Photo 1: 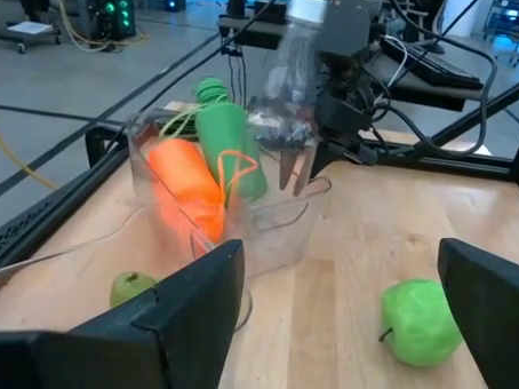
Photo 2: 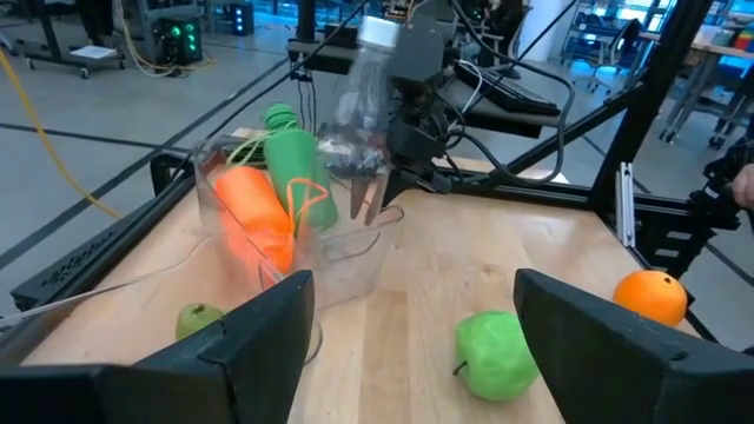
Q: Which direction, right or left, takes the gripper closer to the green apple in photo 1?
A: right
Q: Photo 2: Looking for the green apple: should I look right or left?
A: right
